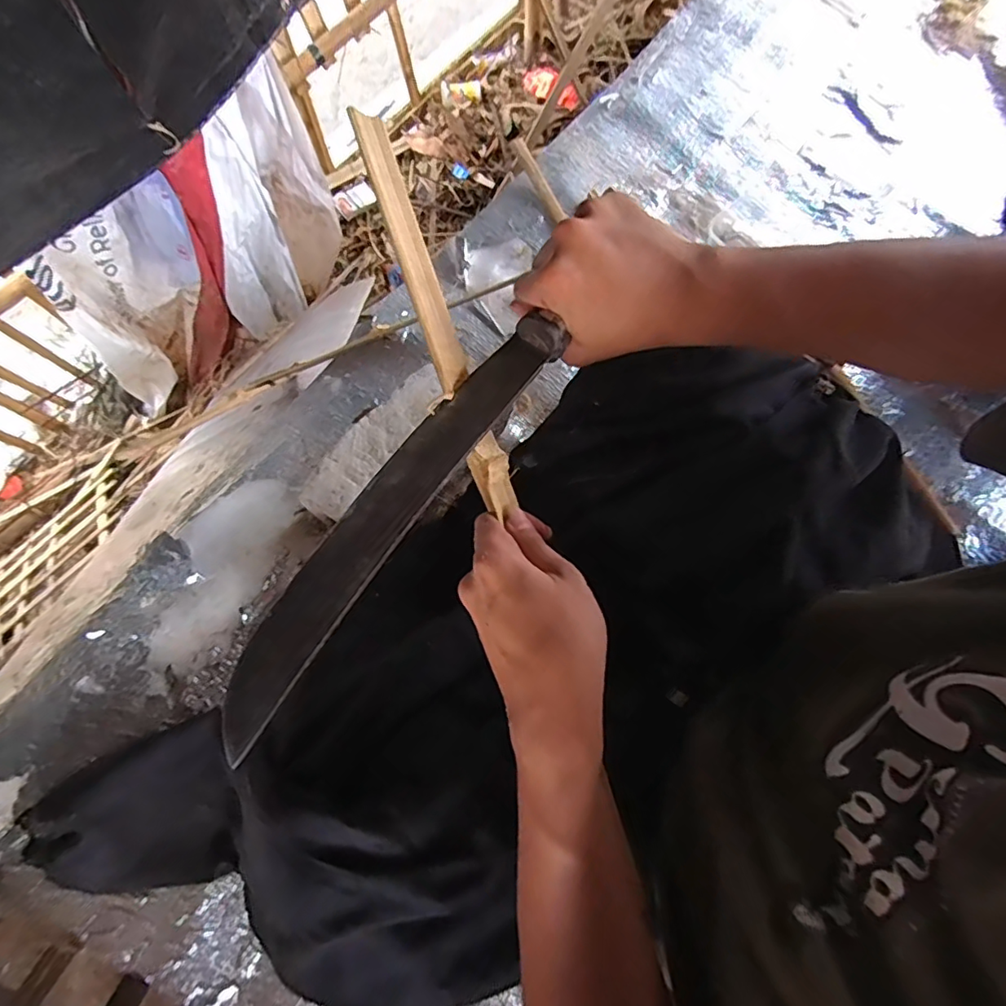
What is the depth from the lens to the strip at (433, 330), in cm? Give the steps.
Opposite edges: (355, 110), (507, 513)
Actual span across the view ≈ 27.2 cm
Apparent span = √((507 - 355)² + (513 - 110)²) = 431 px
Focal length ≈ 540 px
Distance from the camera = focal length × actual span / apparent span = 540 × 27.2 / 431 = 34.1 cm
